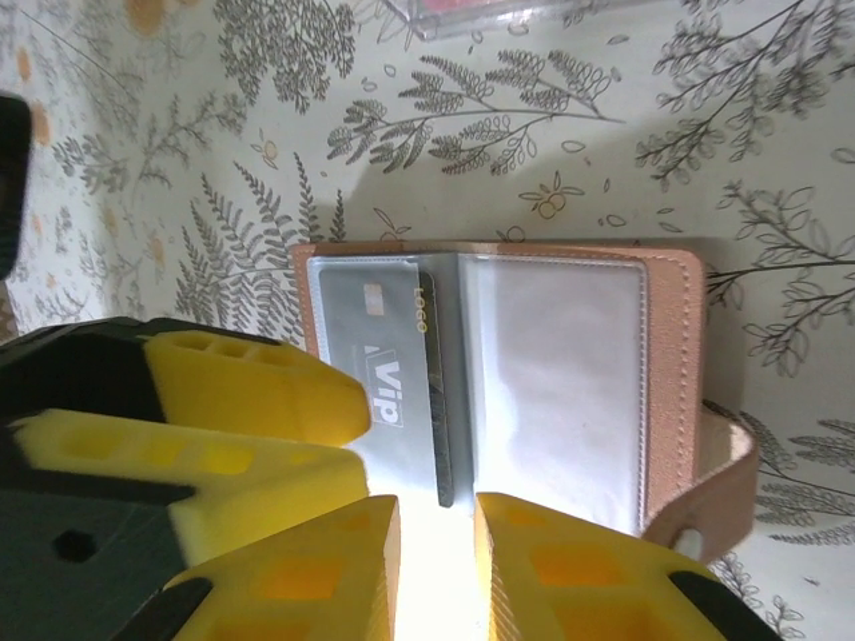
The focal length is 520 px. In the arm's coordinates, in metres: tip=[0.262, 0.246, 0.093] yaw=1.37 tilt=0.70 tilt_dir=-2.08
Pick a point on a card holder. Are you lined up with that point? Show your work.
Card holder: pixel (668, 387)
Going straight down, the gripper lands at: (586, 401)
Offset right in the image ≈ 0.022 m
Offset up in the image ≈ 0.009 m
Image right, in the arm's axes = (cos(yaw), sin(yaw)) = (cos(1.37), sin(1.37)) = (0.199, 0.980)
Image up, in the arm's axes = (-sin(yaw), cos(yaw)) = (-0.980, 0.199)
Move = offset right × image right + offset up × image up = 0.022 × (0.199, 0.980) + 0.009 × (-0.980, 0.199) = (-0.004, 0.023) m
Goal = tip + move = (0.262, 0.246) + (-0.004, 0.023) = (0.258, 0.269) m
Length of the move = √((-0.004)² + 0.023²) = 0.023 m
Lined up (within 0.02 m)? 0.023 ≥ 0.02, so no
